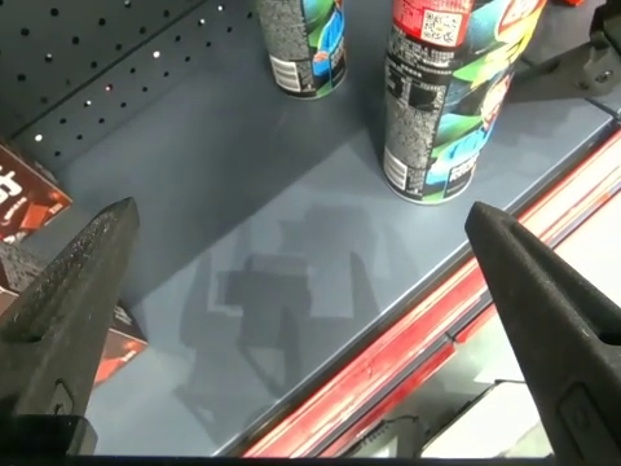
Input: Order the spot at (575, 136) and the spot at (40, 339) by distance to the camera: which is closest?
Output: The spot at (40, 339) is nearer.
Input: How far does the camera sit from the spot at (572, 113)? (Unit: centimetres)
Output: Approximately 35 centimeters.
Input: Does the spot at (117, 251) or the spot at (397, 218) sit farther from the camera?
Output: The spot at (397, 218) is more distant.
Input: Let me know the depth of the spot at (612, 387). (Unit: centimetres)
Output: 8 centimeters.
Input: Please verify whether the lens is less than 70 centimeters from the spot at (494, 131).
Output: yes
